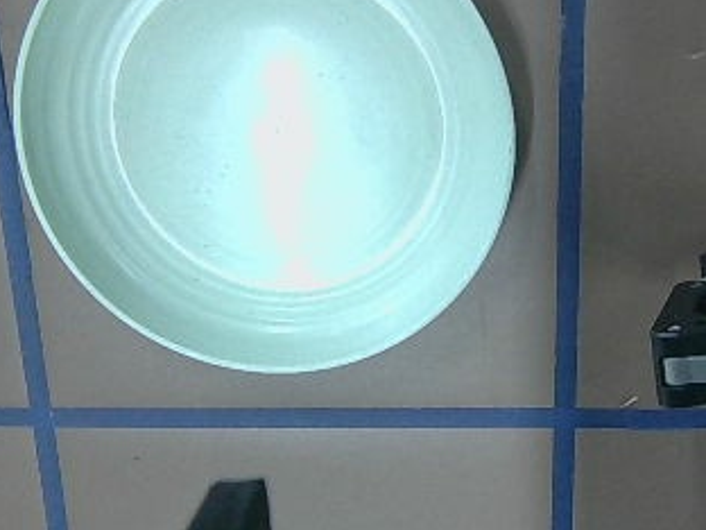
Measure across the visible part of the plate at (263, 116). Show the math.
Actual size ≈ 19.6 cm
Edges: (14, 124), (512, 124)
Size in the image = 512 − 14 = 498 px
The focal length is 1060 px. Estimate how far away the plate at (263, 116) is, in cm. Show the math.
Depth = focal length × actual size ÷ size in the image = 1060 × 19.6 ÷ 498 = 41.7 cm
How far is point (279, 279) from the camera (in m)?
0.456
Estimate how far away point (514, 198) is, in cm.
45.0
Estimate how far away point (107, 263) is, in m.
0.441
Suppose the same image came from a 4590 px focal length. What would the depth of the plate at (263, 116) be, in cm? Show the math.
Depth = focal length × actual size ÷ size in the image = 4590 × 19.6 ÷ 498 = 180.7 cm
